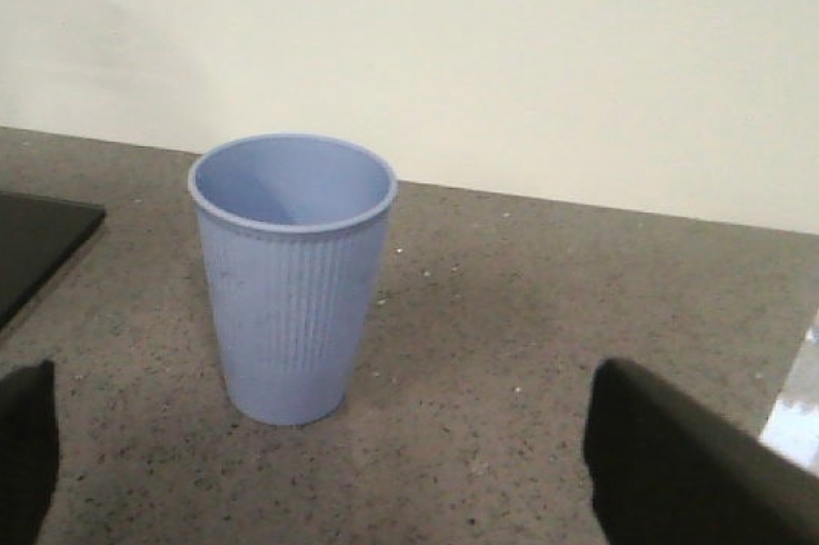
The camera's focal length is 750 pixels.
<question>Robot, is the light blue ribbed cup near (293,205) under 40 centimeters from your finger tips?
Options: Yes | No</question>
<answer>Yes</answer>
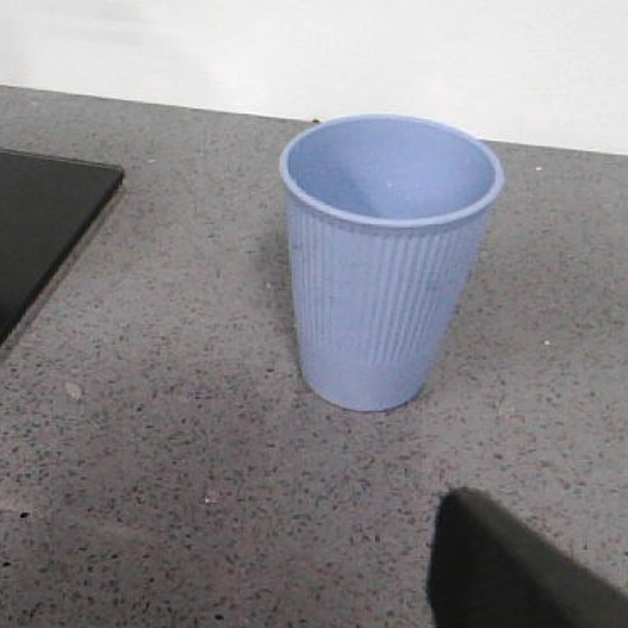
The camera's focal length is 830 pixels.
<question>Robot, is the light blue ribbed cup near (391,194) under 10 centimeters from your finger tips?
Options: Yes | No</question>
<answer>No</answer>
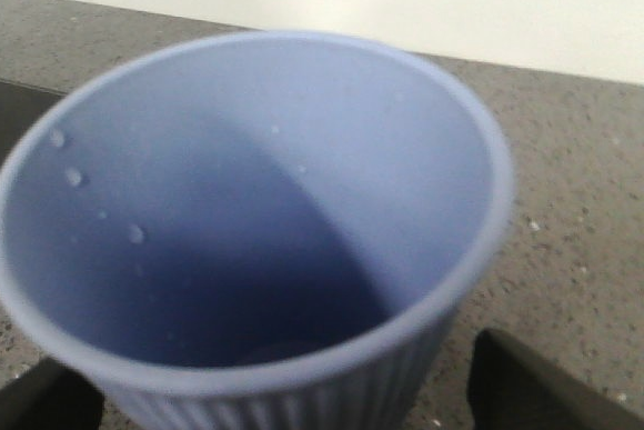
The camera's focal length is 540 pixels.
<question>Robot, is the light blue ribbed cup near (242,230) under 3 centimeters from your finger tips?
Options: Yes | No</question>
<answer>No</answer>
